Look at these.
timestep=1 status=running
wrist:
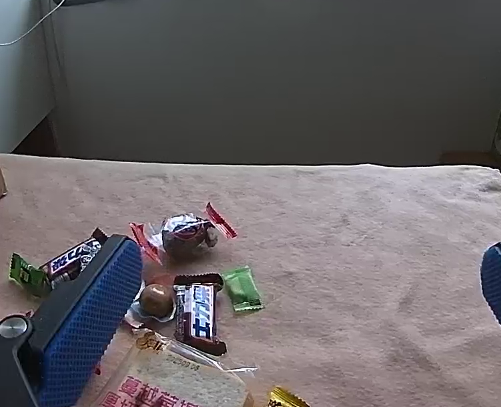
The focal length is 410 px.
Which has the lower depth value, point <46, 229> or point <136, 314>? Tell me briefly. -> Looks like point <136, 314>.
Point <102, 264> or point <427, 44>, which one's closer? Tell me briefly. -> Should be point <102, 264>.
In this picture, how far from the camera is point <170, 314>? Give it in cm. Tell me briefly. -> Somewhere near 31.6 centimeters.
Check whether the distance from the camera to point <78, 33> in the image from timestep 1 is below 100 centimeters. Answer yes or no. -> Yes.
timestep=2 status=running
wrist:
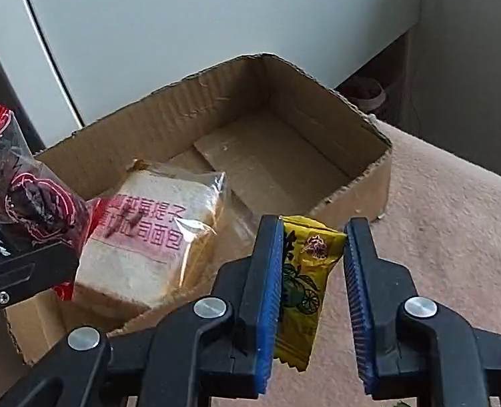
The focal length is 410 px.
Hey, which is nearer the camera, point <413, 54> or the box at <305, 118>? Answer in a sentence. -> The nearer one is the box at <305, 118>.
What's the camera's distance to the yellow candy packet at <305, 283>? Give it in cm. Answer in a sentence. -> I'd say 11.6 centimeters.
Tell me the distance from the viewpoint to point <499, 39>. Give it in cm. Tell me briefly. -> Close to 56.7 centimeters.
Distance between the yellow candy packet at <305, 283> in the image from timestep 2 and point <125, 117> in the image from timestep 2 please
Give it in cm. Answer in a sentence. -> That's roughly 24.7 centimeters.
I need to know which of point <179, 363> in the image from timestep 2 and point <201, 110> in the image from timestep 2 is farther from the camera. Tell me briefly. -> Looks like point <201, 110> in the image from timestep 2.
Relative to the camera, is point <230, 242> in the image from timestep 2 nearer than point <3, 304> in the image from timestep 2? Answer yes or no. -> No.
